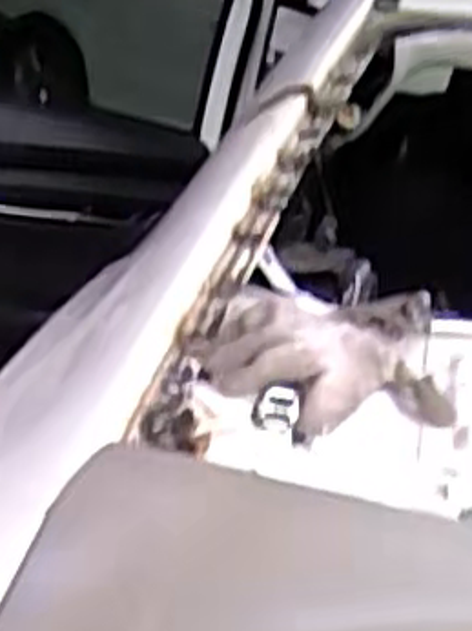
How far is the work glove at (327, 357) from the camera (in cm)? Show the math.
Endpoints: (202, 373), (432, 376)
Actual size ≈ 15.1 cm
Size in the image = sqrt((432 - 202)^2 + (376 - 373)^2) = 230 px
Focal length ≈ 1200 px
Distance = focal length * actual size / size in the image = 1200 * 15.1 / 230 = 78.8 cm
